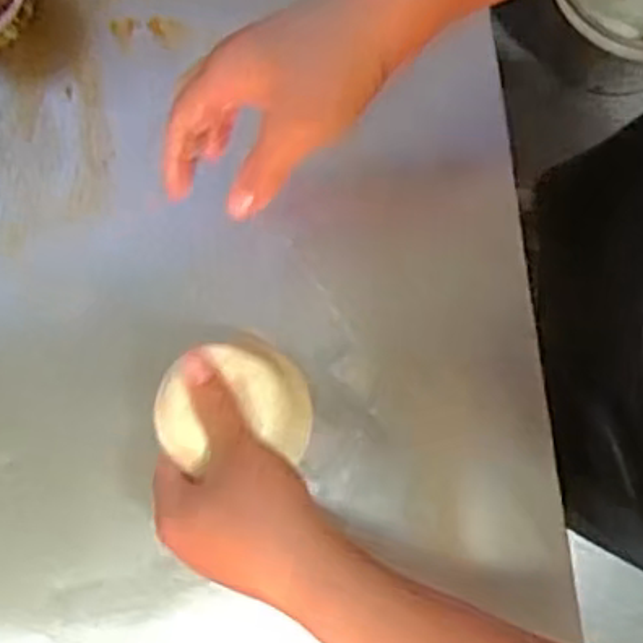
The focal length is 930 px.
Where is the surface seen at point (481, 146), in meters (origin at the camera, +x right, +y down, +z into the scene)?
(0.110, -0.121, 0.637)

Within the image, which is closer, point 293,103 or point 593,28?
point 293,103

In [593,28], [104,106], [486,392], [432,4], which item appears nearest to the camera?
[432,4]

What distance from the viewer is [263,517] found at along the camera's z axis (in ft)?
1.262

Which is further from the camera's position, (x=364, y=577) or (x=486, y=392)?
(x=486, y=392)

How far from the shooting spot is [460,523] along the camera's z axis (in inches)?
26.97

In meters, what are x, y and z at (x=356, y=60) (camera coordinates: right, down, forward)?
(0.014, -0.103, 0.362)

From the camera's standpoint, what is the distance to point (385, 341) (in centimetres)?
73.2

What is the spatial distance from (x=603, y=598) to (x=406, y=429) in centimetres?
63.2

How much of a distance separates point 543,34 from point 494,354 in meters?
0.292

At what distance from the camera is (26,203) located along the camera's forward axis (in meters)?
0.537

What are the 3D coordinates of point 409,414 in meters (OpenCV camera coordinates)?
(0.069, 0.073, 0.733)

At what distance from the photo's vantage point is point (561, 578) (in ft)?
1.869

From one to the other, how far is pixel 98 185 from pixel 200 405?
7.30 inches

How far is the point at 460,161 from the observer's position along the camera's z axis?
0.649 meters

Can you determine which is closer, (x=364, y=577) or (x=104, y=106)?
(x=364, y=577)

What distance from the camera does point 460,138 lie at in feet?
2.086

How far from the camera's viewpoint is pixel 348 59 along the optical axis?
0.361 metres

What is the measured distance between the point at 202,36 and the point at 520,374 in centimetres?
35.6

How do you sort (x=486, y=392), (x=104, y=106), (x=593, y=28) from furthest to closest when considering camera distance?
1. (x=486, y=392)
2. (x=104, y=106)
3. (x=593, y=28)

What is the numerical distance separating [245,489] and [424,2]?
8.26 inches

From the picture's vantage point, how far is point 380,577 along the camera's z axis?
1.230 feet

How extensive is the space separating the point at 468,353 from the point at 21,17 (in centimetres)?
40.5
